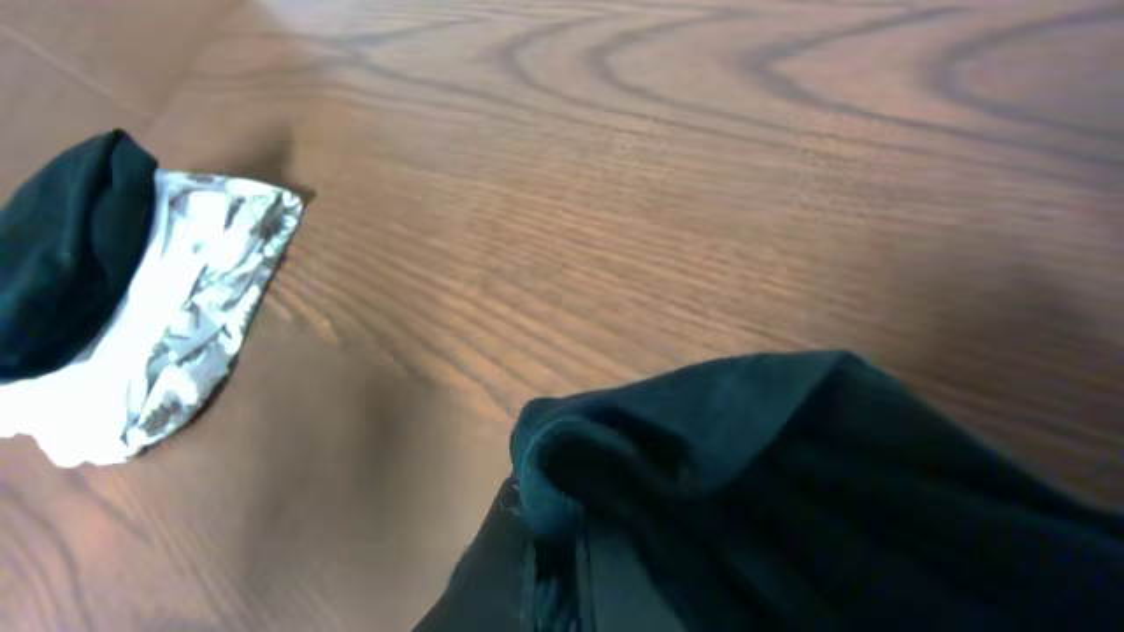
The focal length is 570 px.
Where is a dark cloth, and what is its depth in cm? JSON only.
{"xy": [76, 218], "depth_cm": 38.2}
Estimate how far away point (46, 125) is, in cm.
70.0
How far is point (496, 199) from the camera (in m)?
0.38
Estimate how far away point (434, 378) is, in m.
0.34
